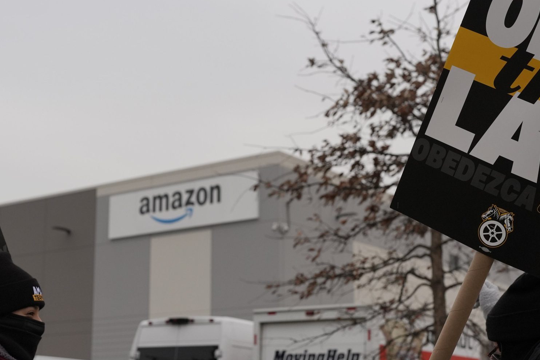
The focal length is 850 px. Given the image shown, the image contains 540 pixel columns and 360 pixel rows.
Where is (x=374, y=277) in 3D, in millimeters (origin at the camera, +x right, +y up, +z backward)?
(1098, -1016, -8849)

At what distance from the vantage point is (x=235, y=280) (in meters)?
32.2

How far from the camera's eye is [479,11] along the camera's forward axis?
3014 millimetres

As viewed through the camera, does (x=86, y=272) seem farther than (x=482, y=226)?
Yes

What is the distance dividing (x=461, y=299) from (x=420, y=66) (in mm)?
5604

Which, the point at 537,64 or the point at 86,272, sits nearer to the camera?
the point at 537,64

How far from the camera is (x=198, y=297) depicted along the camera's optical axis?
33322mm

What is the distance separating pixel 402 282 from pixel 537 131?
229 inches

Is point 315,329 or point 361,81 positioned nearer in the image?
point 361,81

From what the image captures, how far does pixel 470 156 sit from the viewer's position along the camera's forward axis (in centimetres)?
305

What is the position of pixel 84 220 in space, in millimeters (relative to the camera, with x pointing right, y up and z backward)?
(-8353, -1803, -38102)

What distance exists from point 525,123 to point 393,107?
5269mm

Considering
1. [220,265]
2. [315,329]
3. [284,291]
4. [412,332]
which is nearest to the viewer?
[412,332]

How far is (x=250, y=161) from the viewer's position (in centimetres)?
3319

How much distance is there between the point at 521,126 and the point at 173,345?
13.4 meters

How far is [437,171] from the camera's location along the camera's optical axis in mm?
3066

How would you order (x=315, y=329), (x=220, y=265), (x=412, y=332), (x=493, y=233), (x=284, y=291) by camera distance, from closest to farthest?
(x=493, y=233) → (x=412, y=332) → (x=315, y=329) → (x=284, y=291) → (x=220, y=265)

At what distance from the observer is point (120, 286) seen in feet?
119

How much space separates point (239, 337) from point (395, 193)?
42.5 ft

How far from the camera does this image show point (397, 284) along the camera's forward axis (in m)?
8.87

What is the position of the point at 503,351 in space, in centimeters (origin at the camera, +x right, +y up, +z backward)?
(79, -58, -286)

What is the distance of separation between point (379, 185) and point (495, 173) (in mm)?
5373

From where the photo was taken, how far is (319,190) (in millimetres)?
8881
